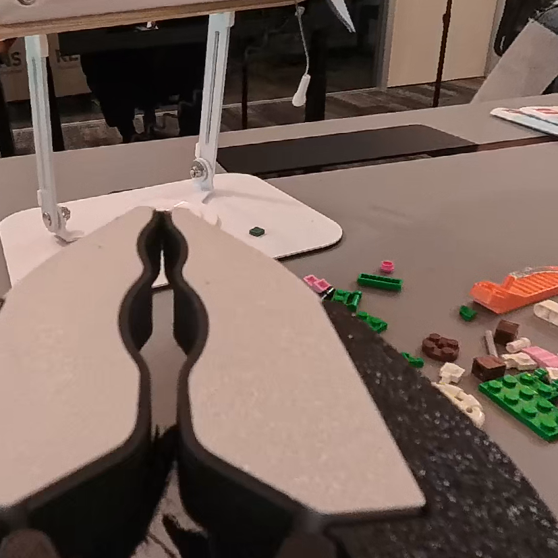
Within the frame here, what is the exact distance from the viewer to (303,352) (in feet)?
0.29

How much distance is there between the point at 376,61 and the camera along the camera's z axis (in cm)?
431.3

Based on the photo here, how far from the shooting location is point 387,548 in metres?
0.07

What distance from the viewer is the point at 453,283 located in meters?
0.34

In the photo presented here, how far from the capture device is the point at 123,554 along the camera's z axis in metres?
0.17

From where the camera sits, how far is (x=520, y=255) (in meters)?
0.38

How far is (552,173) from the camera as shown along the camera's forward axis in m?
0.51

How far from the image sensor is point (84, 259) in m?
0.10

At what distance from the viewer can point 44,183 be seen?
0.34 meters

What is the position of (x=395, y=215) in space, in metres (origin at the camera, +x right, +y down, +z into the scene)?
(0.079, -0.049, 0.429)

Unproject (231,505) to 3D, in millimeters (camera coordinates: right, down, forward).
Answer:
(-7, 29, 72)
